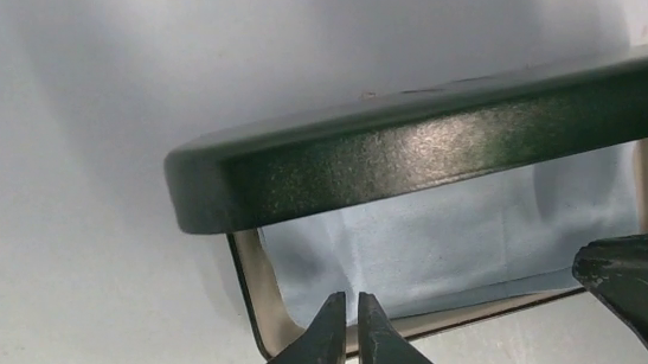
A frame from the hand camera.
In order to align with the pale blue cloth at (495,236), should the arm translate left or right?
right
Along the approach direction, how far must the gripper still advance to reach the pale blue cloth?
2.9 cm
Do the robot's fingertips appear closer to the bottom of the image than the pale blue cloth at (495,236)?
yes
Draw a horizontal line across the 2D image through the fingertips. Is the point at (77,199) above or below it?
above
